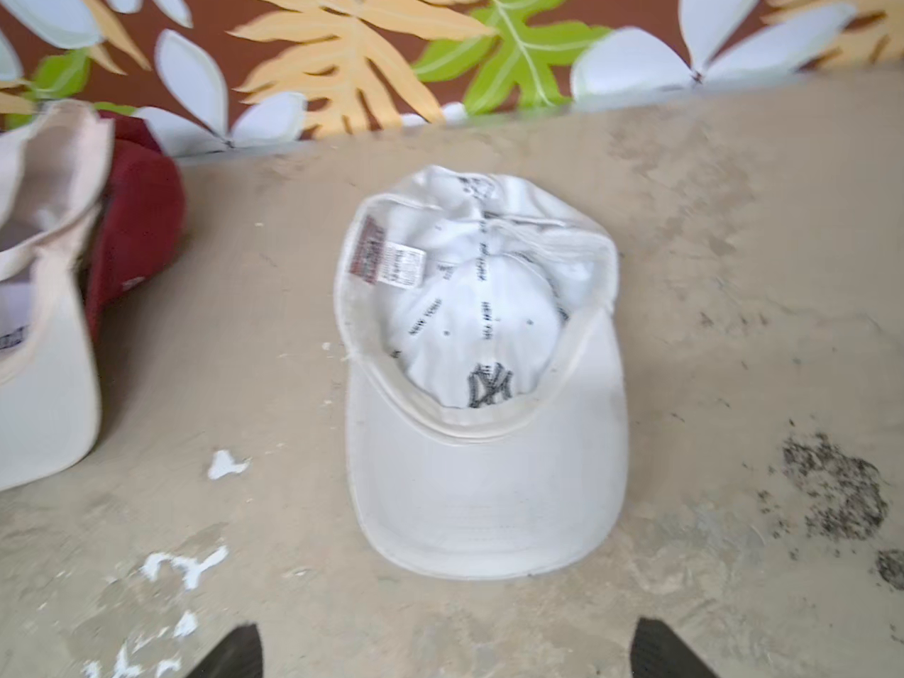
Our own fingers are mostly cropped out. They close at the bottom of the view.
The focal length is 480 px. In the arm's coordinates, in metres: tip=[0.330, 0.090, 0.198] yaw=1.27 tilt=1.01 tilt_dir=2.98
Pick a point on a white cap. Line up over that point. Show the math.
White cap: pixel (477, 270)
Going straight down, the gripper lands at: (519, 671)
Offset right in the picture ≈ -0.012 m
Offset up in the picture ≈ 0.235 m
Picture right, in the arm's axes = (cos(yaw), sin(yaw)) = (cos(1.27), sin(1.27)) = (0.296, 0.955)
Picture up, in the arm's axes = (-sin(yaw), cos(yaw)) = (-0.955, 0.296)
Move = offset right * picture right + offset up * picture up = -0.012 * (0.296, 0.955) + 0.235 * (-0.955, 0.296) = (-0.228, 0.058) m
Goal = tip + move = (0.330, 0.090) + (-0.228, 0.058) = (0.102, 0.148) m
Distance to move = sqrt((-0.228)^2 + 0.058^2) = 0.235 m
Lined up before the move (within 0.02 m)? 0.235 >= 0.02, so no
